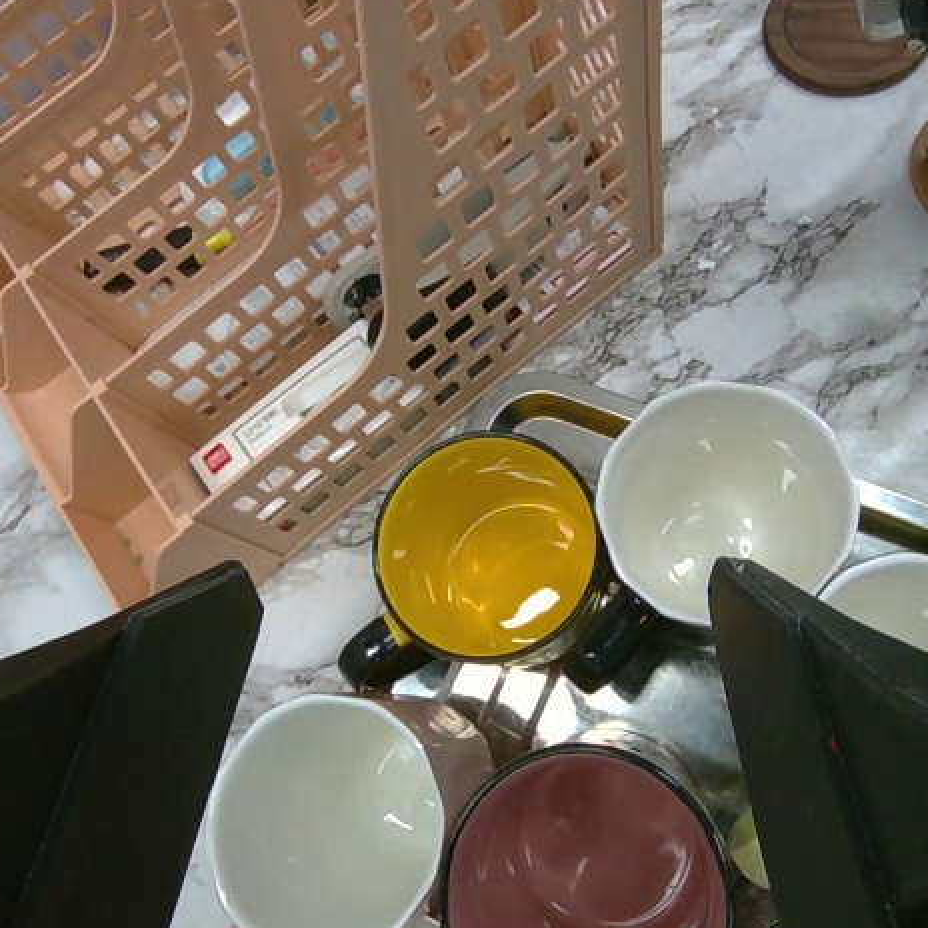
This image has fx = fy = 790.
Along the gripper's pointing direction, how far is the fingertip plane from the silver tray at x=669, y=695? In centimeters, please. A rough figure will do. Digits only.
7
Along the gripper's pointing direction, how far is the fingertip plane from the rimmed brown coaster at x=817, y=45? In centimeters, please. A rough figure will do. Digits only.
37
